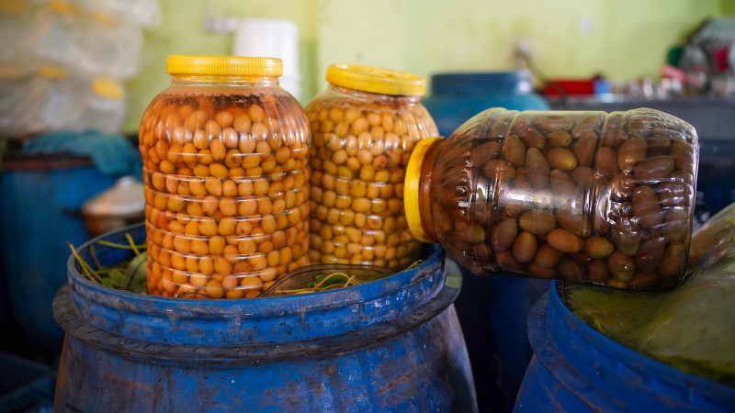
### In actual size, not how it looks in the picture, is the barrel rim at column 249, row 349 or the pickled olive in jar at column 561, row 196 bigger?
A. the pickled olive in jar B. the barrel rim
B. the barrel rim

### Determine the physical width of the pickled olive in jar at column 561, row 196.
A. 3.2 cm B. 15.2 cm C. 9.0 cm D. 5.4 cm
B. 15.2 cm

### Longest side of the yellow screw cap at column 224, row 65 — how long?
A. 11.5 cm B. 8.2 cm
A. 11.5 cm

